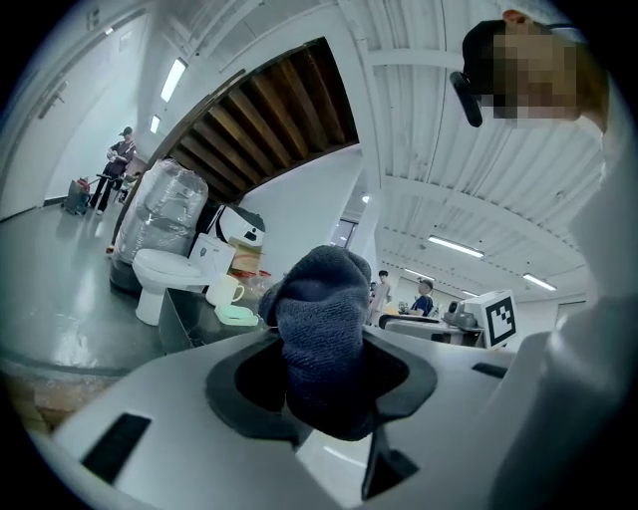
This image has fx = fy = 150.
(1) is the camera less than 3 ft away from the surface at x=261, y=268
(A) No
(B) Yes
Solution: (A) No
(2) is the camera less than 0.5 ft away from the surface at x=340, y=348
(A) Yes
(B) No
Solution: (A) Yes
(3) is the camera less than 3 ft away from the surface at x=431, y=198
(A) No
(B) Yes
Solution: (A) No
